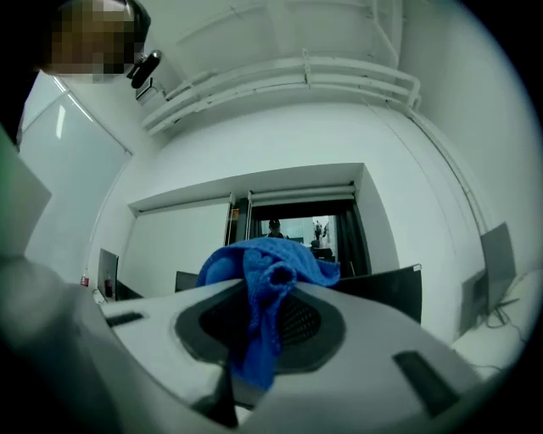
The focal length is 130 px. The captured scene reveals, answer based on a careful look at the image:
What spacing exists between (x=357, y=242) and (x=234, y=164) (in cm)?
94.1

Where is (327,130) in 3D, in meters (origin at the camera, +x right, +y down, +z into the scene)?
(0.453, -0.630, 0.794)

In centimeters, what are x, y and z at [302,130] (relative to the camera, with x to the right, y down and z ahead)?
(27.6, -64.0, 84.2)

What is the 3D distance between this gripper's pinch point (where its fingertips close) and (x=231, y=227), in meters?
0.784

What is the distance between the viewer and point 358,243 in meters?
0.693

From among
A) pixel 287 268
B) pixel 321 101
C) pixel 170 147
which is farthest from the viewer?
pixel 170 147

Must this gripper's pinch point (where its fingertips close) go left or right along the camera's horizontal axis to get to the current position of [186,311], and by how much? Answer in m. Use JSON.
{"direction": "left", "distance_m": 0.032}

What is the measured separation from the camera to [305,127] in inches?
33.86

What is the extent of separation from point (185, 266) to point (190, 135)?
1530mm

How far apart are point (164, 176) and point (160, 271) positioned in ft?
2.789

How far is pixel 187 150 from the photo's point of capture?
3.677 feet

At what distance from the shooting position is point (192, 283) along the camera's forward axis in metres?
0.277

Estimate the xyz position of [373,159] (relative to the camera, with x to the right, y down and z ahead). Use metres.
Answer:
(0.651, -0.339, 0.603)

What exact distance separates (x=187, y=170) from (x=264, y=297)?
3.723 ft

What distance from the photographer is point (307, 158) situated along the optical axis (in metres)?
0.694

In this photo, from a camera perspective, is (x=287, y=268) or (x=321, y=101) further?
(x=321, y=101)

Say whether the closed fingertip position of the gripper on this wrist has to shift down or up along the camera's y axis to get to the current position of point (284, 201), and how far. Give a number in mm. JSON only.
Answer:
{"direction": "up", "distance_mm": 150}

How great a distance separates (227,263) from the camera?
0.096 m

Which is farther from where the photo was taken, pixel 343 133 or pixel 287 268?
pixel 343 133

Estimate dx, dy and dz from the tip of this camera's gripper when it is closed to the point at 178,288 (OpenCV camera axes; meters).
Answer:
(-0.227, 0.143, 0.172)

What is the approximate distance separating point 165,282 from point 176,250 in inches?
9.85

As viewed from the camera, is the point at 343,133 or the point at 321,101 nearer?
the point at 343,133

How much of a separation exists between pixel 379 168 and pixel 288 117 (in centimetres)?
87.7

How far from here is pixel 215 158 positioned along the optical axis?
2.962ft

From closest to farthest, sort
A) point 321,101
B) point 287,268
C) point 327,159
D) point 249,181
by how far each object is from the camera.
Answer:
point 287,268 < point 327,159 < point 249,181 < point 321,101

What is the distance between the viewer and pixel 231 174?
0.768 metres

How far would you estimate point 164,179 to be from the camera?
0.982m
